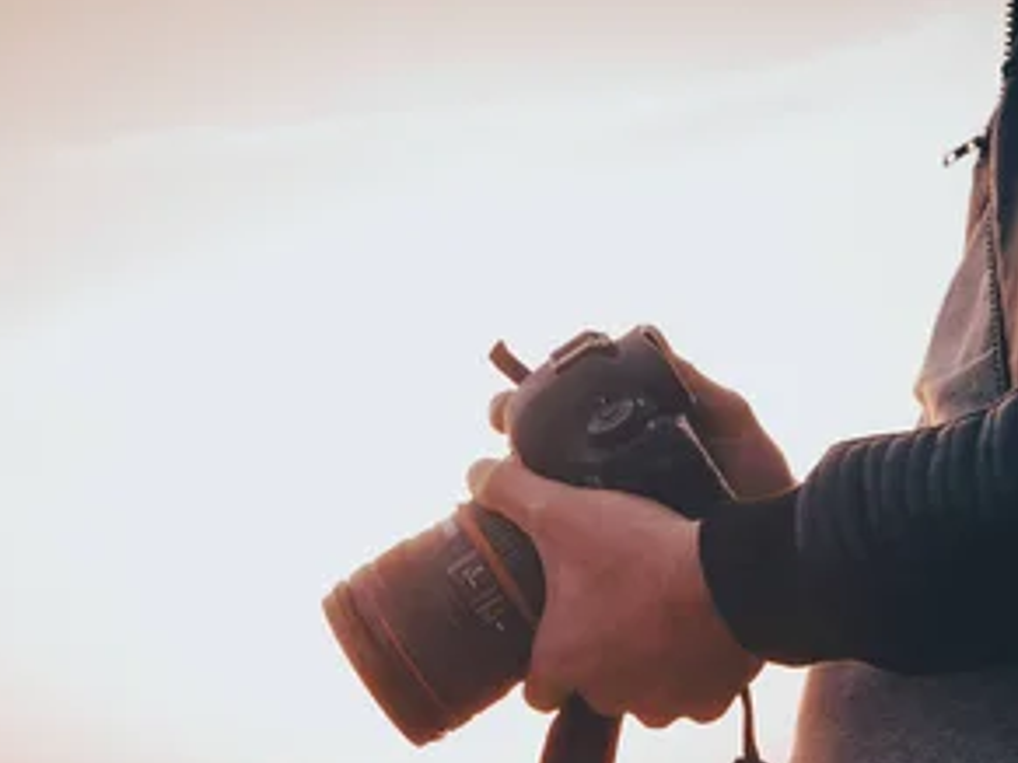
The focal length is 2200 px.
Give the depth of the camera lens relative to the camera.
About 842 millimetres
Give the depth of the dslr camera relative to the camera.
About 837 millimetres
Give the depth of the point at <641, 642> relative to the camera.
About 764 millimetres
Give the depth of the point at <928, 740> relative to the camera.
About 779 millimetres
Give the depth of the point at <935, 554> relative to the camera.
About 687 millimetres
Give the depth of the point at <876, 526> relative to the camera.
About 697 millimetres
